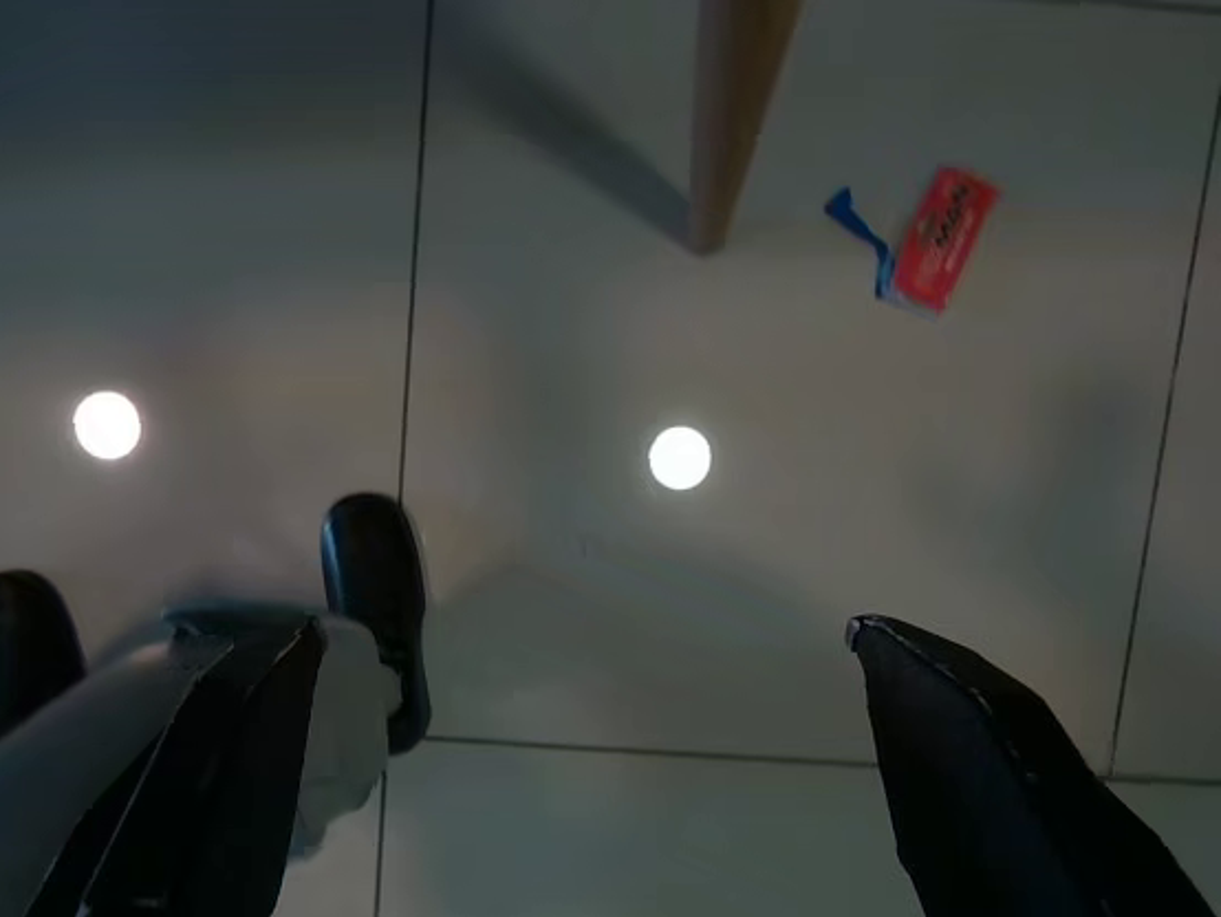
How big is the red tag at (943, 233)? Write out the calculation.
Real size ≈ 9.7 cm
Edges: (912, 300), (970, 176)
Apparent size = √((970 - 912)² + (300 - 176)²) = 137 px
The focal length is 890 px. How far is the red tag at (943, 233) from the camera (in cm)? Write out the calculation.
Distance = focal length · real size / apparent size = 890 · 9.7 / 137 = 63.0 cm
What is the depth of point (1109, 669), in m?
0.684
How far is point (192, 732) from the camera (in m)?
0.084
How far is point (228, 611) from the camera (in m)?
0.672
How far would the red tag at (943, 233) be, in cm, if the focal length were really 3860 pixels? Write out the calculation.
Distance = focal length · real size / apparent size = 3860 · 9.7 / 137 = 273.3 cm
